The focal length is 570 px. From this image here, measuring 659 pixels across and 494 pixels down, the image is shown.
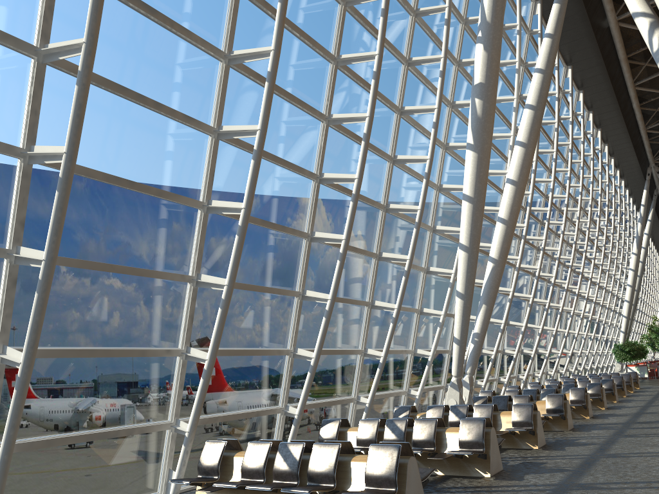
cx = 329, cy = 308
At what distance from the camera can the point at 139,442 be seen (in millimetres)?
8196

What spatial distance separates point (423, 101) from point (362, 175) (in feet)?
16.2

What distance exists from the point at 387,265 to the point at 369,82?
4.14 m

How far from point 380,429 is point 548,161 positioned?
18.4 meters

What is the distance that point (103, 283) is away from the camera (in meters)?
7.36

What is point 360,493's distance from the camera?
598 centimetres

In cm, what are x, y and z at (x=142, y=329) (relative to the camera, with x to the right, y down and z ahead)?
(-262, 30, 796)

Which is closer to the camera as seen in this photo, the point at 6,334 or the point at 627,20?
the point at 6,334

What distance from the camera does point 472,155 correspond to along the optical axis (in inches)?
507

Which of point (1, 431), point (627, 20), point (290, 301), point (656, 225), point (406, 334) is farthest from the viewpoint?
point (656, 225)

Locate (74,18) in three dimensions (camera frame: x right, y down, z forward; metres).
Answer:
(-2.95, -3.36, 6.57)

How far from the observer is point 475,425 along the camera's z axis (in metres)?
8.99

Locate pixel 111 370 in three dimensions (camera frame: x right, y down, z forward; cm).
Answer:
(-294, 83, 763)

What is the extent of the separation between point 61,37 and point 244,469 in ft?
18.5

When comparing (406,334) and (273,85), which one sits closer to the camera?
(273,85)

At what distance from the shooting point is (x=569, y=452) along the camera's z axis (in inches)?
414

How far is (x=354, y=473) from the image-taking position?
673cm

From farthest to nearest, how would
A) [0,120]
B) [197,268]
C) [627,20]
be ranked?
[627,20] → [197,268] → [0,120]

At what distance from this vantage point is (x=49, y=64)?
21.0 feet

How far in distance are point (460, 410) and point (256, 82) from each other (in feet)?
25.3

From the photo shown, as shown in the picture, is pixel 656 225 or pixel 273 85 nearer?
pixel 273 85

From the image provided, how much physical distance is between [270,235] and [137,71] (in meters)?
3.47

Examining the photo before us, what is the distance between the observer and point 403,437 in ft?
31.3
